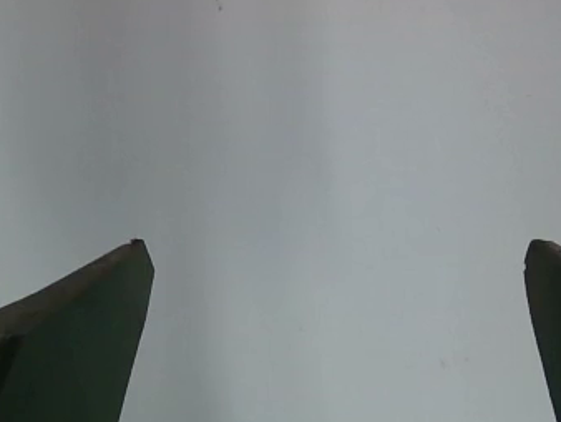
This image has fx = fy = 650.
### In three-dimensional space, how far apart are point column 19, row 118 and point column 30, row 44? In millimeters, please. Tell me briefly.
Between point column 19, row 118 and point column 30, row 44, the distance is 39 mm.

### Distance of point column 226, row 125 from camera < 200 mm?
No

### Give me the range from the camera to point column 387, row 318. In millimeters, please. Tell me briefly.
Point column 387, row 318 has a depth from the camera of 367 mm.

